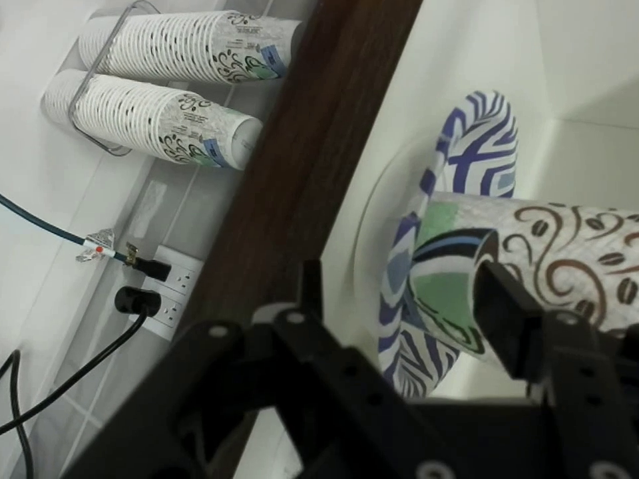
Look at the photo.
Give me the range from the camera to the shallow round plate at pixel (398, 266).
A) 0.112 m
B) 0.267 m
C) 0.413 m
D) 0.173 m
D)
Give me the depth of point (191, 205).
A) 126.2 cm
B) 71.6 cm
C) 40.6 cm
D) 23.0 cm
B)
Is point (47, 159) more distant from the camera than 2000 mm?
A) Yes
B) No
B)
